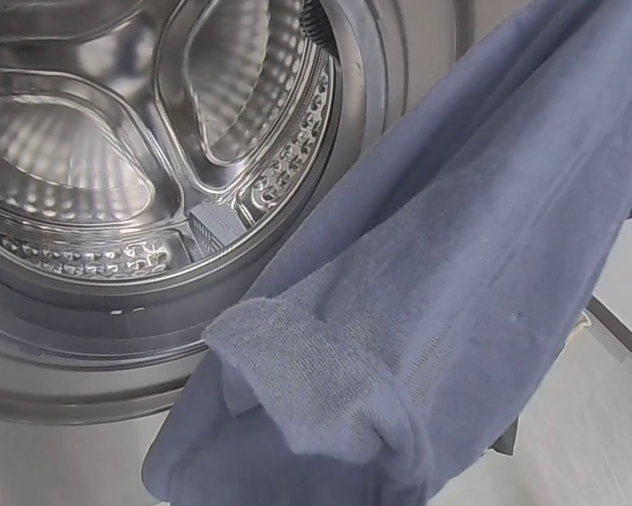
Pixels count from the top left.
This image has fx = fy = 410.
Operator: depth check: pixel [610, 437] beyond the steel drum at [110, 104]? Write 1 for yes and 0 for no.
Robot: 1
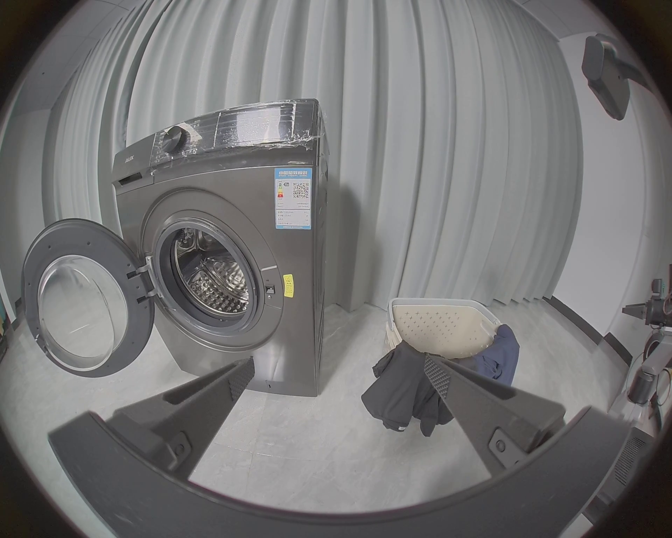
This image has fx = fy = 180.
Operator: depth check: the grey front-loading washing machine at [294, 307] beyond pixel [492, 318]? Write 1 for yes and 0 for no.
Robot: 0
